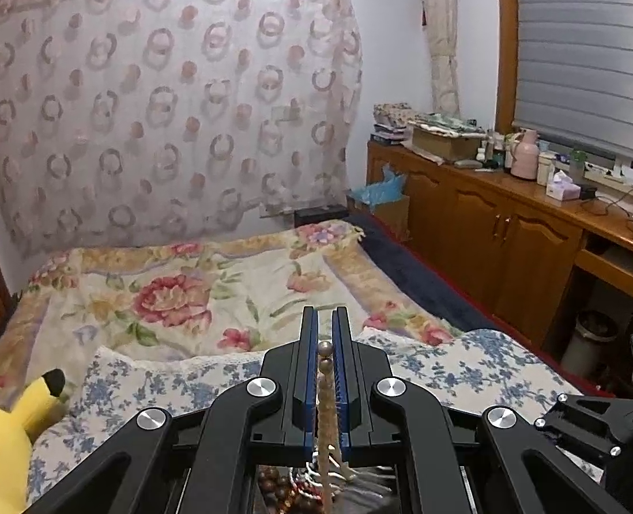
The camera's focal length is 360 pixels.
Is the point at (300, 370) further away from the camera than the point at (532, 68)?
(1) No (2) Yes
(1) No

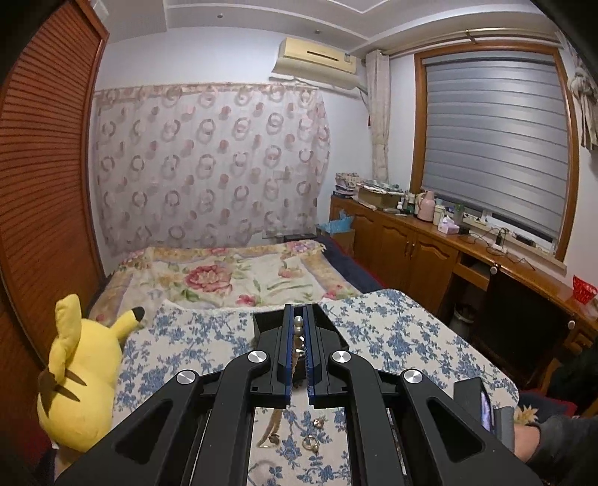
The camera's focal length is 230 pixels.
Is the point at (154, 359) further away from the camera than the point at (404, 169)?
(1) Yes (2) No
(2) No

